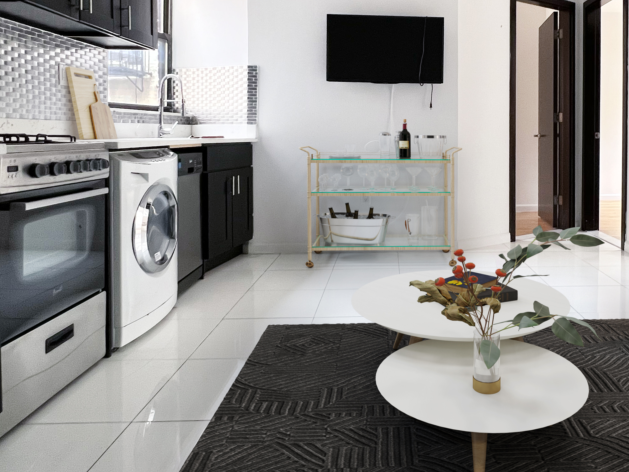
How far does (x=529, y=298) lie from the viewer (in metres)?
2.10

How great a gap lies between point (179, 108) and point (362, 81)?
1.59 metres

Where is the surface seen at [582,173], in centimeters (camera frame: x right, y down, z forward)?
(271, -62, 487)

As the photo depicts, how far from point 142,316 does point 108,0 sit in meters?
1.80

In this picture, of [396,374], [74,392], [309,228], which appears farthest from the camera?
[309,228]

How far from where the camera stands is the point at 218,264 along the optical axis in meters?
4.43

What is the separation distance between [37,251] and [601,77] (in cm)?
644

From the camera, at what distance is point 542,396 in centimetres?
153

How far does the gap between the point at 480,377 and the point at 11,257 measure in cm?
165

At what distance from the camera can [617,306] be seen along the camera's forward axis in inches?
118

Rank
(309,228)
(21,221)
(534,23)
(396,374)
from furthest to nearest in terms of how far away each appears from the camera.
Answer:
1. (534,23)
2. (309,228)
3. (21,221)
4. (396,374)

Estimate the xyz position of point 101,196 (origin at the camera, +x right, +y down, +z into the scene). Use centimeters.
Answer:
(-96, -22, 269)

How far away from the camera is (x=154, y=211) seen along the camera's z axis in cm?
305

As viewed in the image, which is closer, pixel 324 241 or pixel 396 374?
pixel 396 374

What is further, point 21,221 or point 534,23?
point 534,23

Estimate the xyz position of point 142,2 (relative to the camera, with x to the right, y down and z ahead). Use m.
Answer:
(-1.12, -1.58, 3.56)

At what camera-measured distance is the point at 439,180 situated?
455 centimetres

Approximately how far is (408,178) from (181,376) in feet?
8.91

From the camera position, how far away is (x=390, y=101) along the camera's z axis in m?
4.47

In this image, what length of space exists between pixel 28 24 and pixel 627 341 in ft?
11.5

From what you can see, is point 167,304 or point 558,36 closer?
point 167,304

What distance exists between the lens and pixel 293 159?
469cm

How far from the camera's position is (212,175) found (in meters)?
3.94
